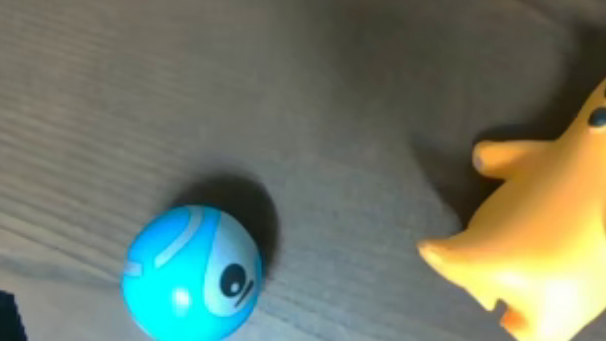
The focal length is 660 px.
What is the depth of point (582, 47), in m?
0.328
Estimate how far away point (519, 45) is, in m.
0.330
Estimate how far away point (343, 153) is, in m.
0.324
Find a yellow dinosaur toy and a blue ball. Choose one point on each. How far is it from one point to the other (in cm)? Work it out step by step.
Yellow dinosaur toy: pixel (564, 234), depth ≈ 25.6 cm
Blue ball: pixel (193, 266), depth ≈ 26.1 cm
Offset in the image plane ≈ 14.6 cm
Depth offset = 26.1 − 25.6 = 0.5 cm
Distance = √(offset in the image plane² + depth offset²) = √(14.6² + 0.5²) = 14.6 cm
